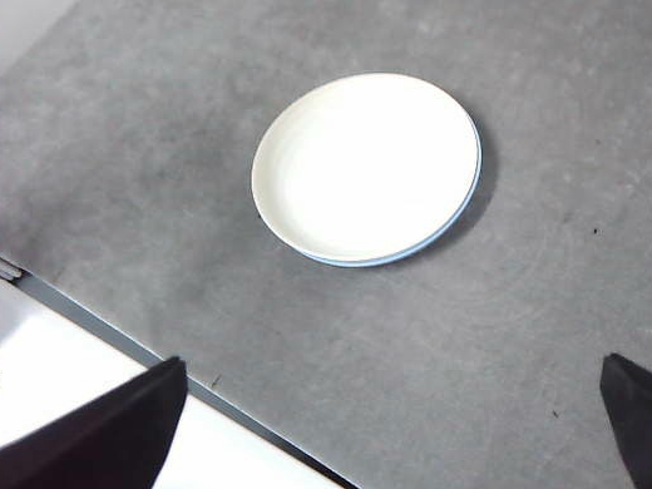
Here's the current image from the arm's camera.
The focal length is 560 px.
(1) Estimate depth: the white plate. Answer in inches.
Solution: approximately 20.5 inches
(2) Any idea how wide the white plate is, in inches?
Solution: approximately 7.9 inches
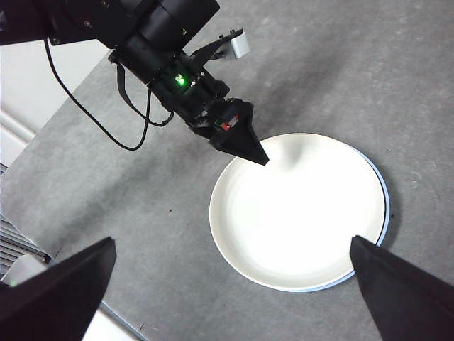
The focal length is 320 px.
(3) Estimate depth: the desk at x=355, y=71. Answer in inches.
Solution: approximately 19.2 inches
